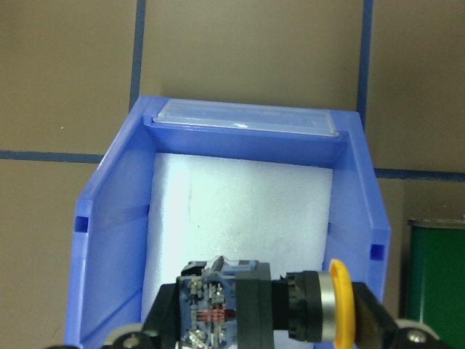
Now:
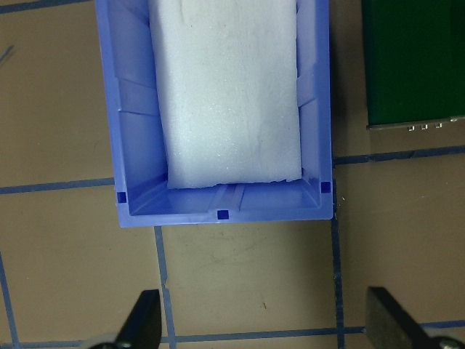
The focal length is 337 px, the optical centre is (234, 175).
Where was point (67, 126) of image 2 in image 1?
[27, 302]
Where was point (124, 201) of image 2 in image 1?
out of view
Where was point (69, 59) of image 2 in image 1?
[47, 224]
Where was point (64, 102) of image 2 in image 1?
[30, 272]
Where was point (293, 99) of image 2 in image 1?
hidden
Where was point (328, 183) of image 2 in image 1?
out of view
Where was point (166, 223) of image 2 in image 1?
out of view
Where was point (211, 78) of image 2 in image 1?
hidden
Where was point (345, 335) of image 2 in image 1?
out of view
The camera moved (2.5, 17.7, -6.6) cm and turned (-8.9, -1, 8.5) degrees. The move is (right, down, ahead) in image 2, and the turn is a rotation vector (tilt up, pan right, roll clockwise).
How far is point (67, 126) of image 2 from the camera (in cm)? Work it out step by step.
Match in image 1: (27, 302)
Lens distortion: small
Without the rotation = (27, 302) rotated by (8.9, 1, -8.5) degrees = (61, 271)
Disparity in y = 271 - 126 = 145 px
Pixels from centre = 271 - 175 = 96 px
Depth = (focal length * move down - pixels from centre * move ahead) / disparity = (337 * 17.7 - 96 * (-6.6)) / 145 = (5964.9 - (-633.6)) / 145 = 6598.5 / 145 = 45.5 cm
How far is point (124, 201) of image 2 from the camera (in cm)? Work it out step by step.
Match in image 1: out of view, so can't triangulate
Depth by eye: about 32.0 cm
